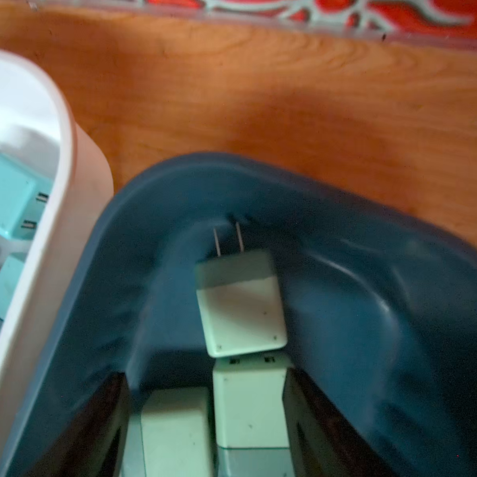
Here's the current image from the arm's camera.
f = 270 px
the blue bin at x=416, y=338 distance from fingertips:
4.2 in
